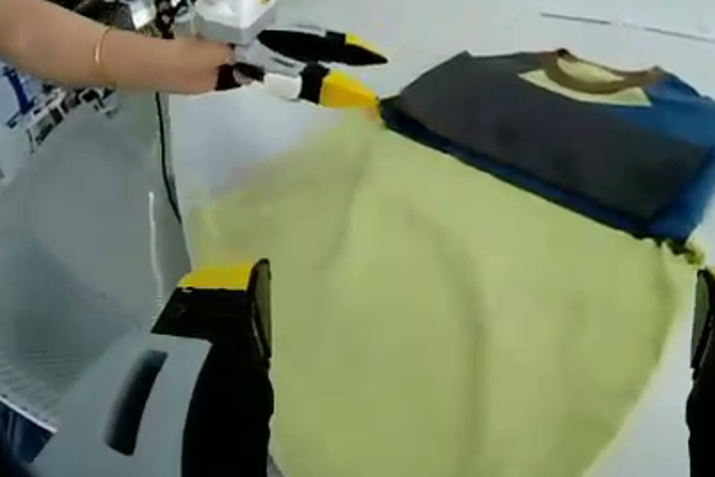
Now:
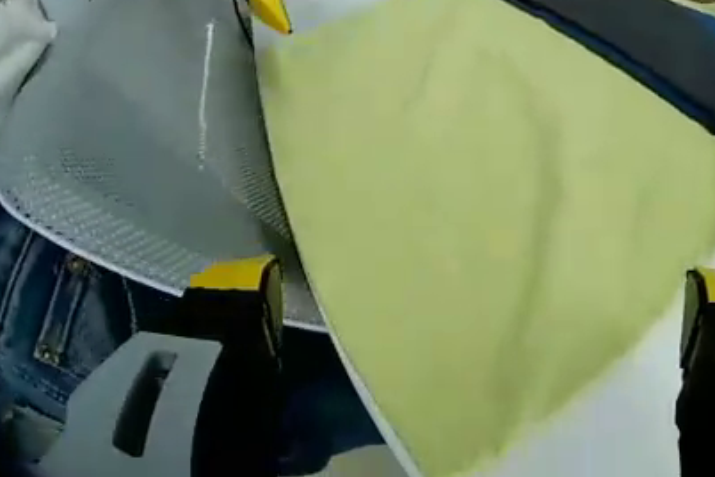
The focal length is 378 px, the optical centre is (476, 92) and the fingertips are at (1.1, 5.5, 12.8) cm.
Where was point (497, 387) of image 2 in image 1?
out of view
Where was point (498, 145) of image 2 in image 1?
[419, 300]
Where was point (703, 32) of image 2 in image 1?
[616, 127]
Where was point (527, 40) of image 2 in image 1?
[437, 182]
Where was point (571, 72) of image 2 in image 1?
[485, 208]
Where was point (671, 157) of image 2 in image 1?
[597, 276]
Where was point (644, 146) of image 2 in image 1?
[568, 272]
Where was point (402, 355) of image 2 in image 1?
out of view
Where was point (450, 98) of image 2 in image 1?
[368, 257]
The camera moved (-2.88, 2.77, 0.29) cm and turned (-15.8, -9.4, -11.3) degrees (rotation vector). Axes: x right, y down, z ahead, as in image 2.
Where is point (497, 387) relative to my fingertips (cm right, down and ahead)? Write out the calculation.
Same point in image 1: out of view, so can't triangulate
Depth ≈ 12.0 cm
Right of the camera ≈ 0.8 cm
Down from the camera ≈ 12.1 cm
From the fingertips = (right, down, depth) − fingertips = (0.8, 12.1, 12.0) − (1.1, 5.5, 12.8) = (-0.3, 6.6, -0.8) cm
Between the fingers? no
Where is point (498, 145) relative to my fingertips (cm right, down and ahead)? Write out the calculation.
Same point in image 1: (419, 300)
Lens distortion: too large to triangulate
Depth ≈ 22.0 cm
Right of the camera = (x − centre x) × depth / focal length = (498 − 476) × 22.0 / 378 = 1.3 cm
Down from the camera = (y − centre y) × depth / focal length = (145 − 92) × 22.0 / 378 = 3.1 cm
From the fingertips = (right, down, depth) − fingertips = (1.3, 3.1, 22.0) − (1.1, 5.5, 12.8) = (0.2, -2.4, 9.2) cm
Between the fingers? no
